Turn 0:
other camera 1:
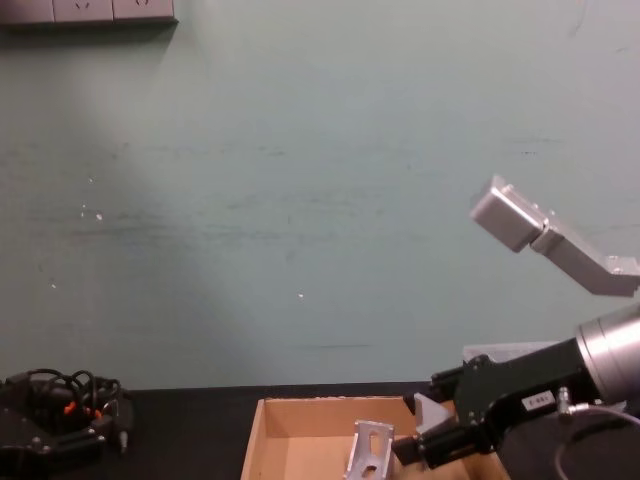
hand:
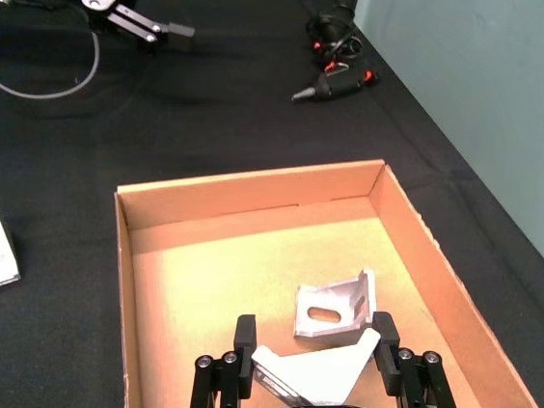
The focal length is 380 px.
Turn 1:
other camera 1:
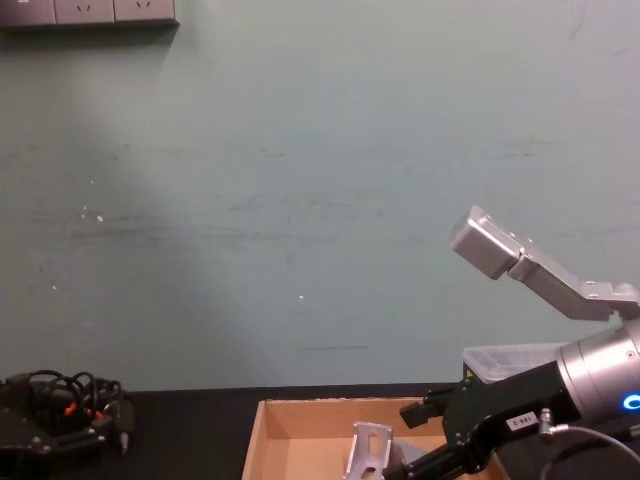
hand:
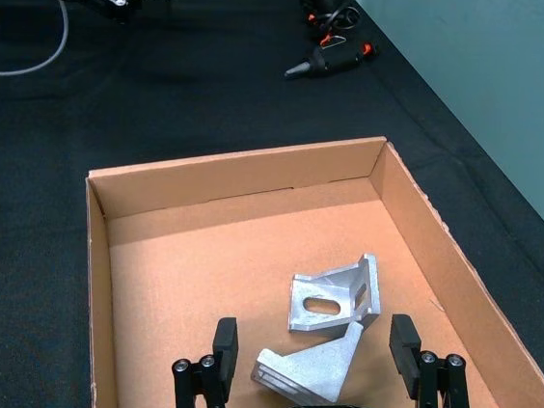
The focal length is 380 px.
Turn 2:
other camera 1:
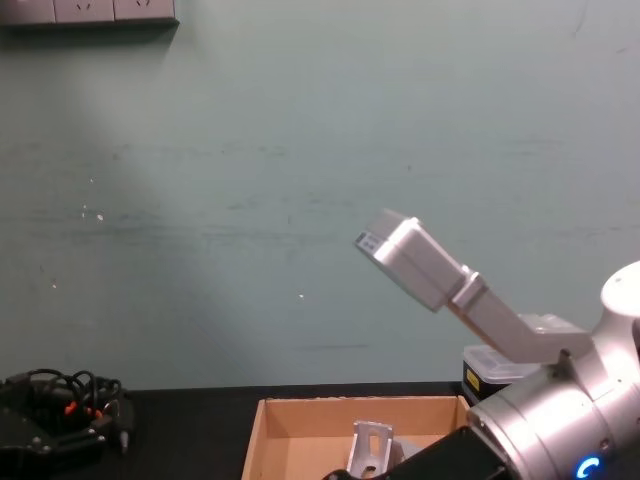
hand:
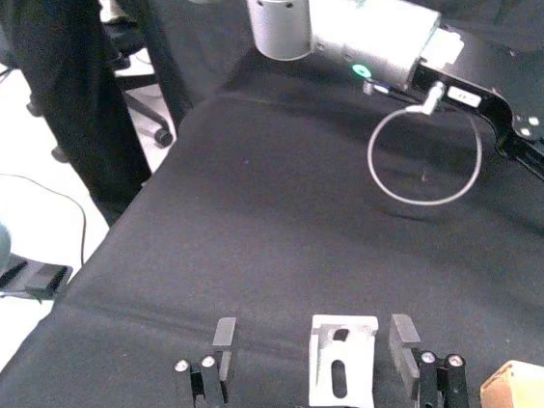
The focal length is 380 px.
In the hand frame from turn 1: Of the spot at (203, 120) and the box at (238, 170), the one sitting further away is the spot at (203, 120).
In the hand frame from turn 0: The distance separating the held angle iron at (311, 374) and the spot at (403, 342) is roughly 14.2 cm.
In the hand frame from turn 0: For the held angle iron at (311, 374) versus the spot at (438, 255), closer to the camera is the held angle iron at (311, 374).
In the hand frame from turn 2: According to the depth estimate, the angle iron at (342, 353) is 22.5 cm from the camera.
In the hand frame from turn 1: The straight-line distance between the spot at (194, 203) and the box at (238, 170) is 4.0 cm.
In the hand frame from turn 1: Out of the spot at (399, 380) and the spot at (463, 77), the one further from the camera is the spot at (463, 77).
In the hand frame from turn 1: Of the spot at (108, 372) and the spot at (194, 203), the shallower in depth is the spot at (108, 372).
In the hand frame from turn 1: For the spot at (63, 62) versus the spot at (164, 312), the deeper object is the spot at (63, 62).
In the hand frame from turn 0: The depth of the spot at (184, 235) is 27.8 cm.
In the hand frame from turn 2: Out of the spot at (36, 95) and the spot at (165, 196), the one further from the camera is the spot at (36, 95).
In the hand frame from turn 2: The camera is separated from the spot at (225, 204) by 31.8 cm.
